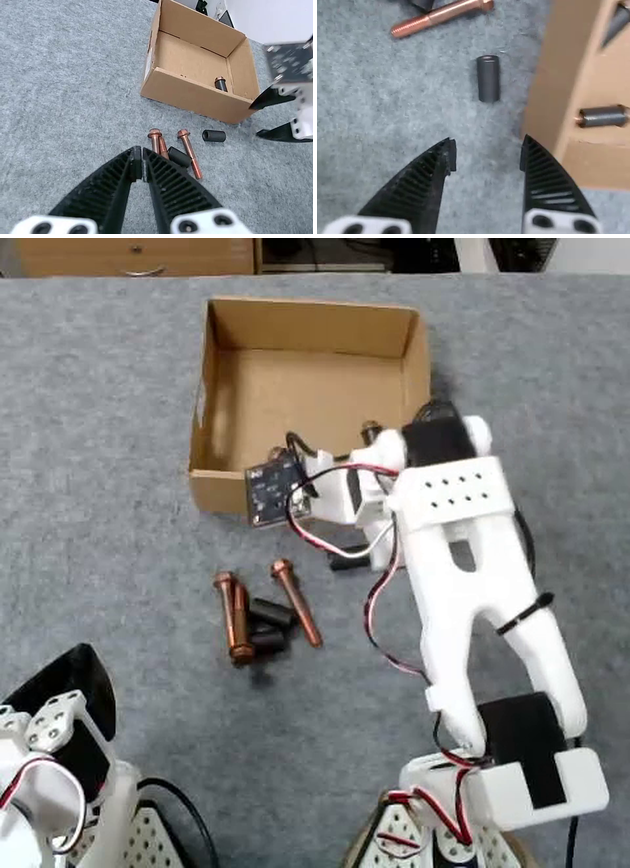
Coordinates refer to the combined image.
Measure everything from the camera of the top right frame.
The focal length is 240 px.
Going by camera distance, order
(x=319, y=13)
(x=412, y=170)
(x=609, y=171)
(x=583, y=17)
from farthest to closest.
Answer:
(x=609, y=171), (x=319, y=13), (x=583, y=17), (x=412, y=170)

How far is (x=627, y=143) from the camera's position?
249 millimetres

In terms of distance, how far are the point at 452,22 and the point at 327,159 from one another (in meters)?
0.17

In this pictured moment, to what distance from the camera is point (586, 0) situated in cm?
13.0

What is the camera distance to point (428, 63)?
0.19m

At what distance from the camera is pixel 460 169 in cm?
24.2

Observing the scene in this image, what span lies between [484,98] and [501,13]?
6.5 centimetres

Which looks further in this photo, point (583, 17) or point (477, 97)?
point (477, 97)

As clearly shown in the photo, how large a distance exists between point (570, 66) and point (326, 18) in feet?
0.54

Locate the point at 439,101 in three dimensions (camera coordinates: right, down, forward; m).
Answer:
(-0.029, -0.014, 0.204)

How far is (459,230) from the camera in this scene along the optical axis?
285 mm

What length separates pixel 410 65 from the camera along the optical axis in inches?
7.34

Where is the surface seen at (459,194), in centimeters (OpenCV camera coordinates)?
(-1.5, 8.3, 25.8)

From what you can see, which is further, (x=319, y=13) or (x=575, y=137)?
(x=575, y=137)

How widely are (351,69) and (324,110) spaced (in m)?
0.04

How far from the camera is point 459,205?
266 millimetres

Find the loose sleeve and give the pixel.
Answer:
[488,78]

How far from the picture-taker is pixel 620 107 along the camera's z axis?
21.2 cm
